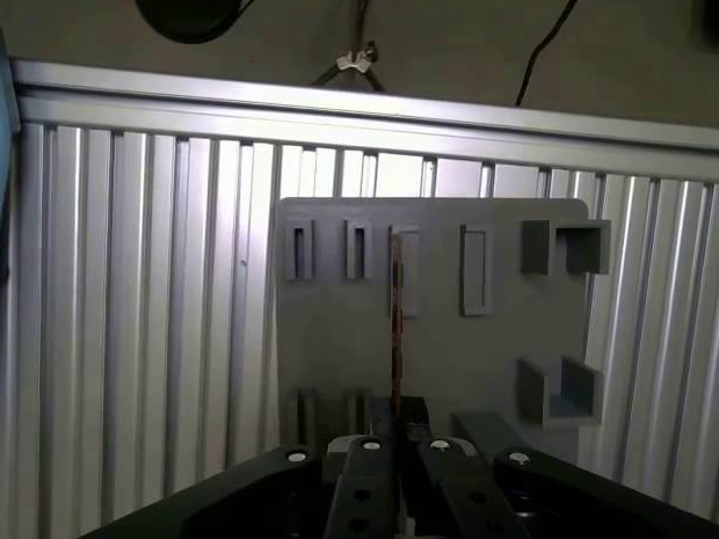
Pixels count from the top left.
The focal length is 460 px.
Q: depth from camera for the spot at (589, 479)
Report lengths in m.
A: 0.10 m.
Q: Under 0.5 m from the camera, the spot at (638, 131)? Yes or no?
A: Yes.
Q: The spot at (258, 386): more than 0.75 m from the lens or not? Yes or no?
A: No.
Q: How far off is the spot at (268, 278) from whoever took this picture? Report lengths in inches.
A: 12 in.
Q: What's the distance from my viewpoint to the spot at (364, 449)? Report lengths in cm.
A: 11 cm.
